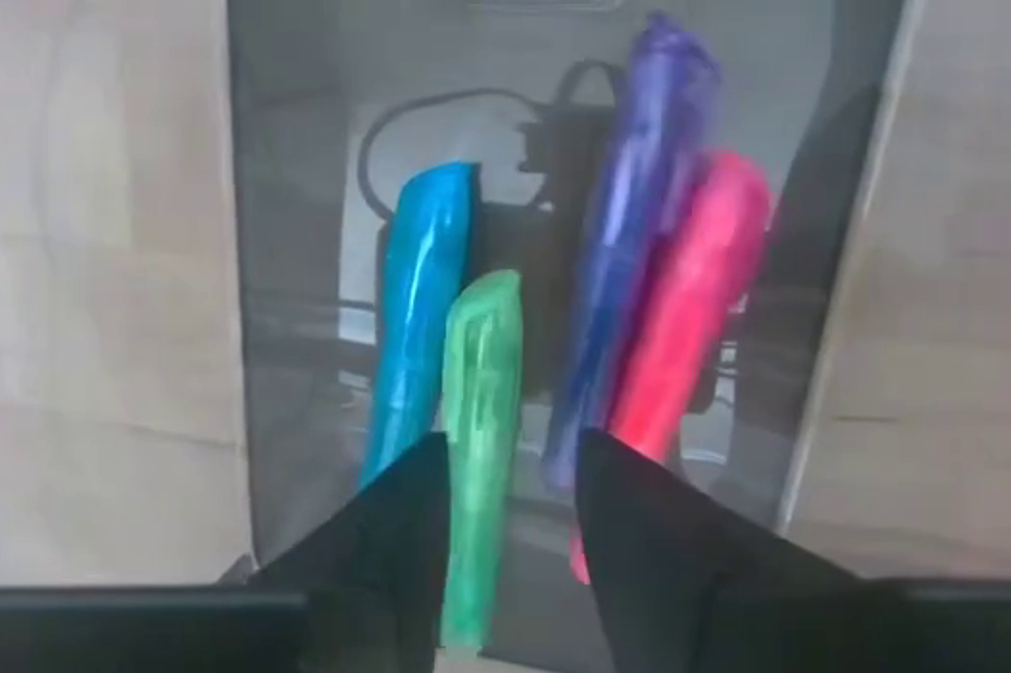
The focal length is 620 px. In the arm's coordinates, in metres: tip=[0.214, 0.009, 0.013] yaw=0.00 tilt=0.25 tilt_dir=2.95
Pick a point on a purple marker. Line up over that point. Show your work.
Purple marker: pixel (673, 79)
Spot straight below the gripper: (525, 427)
Error right in the image ≈ 0.021 m
Error up in the image ≈ 0.062 m
Image right, in the arm's axes = (cos(yaw), sin(yaw)) = (cos(0.00), sin(0.00)) = (1.000, 0.000)
Image up, in the arm's axes = (-sin(yaw), cos(yaw)) = (0.000, 1.000)
Move = error right × image right + error up × image up = 0.021 × (1.000, 0.000) + 0.062 × (0.000, 1.000) = (0.021, 0.062) m
Goal = tip + move = (0.214, 0.009) + (0.021, 0.062) = (0.235, 0.071) m
Distance to move = √(0.021² + 0.062²) = 0.065 m
Lined up already (within 0.02 m)? 0.065 ≥ 0.02, so no
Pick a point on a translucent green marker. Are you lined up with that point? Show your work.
Translucent green marker: pixel (485, 316)
Spot straight below the gripper: (525, 427)
Error right in the image ≈ -0.008 m
Error up in the image ≈ 0.022 m
Image right, in the arm's axes = (cos(yaw), sin(yaw)) = (cos(0.00), sin(0.00)) = (1.000, 0.000)
Image up, in the arm's axes = (-sin(yaw), cos(yaw)) = (0.000, 1.000)
Move = error right × image right + error up × image up = -0.008 × (1.000, 0.000) + 0.022 × (0.000, 1.000) = (-0.008, 0.022) m
Goal = tip + move = (0.214, 0.009) + (-0.008, 0.022) = (0.206, 0.031) m
Distance to move = √((-0.008)² + 0.022²) = 0.023 m
Lined up (within 0.02 m)? 0.023 ≥ 0.02, so no
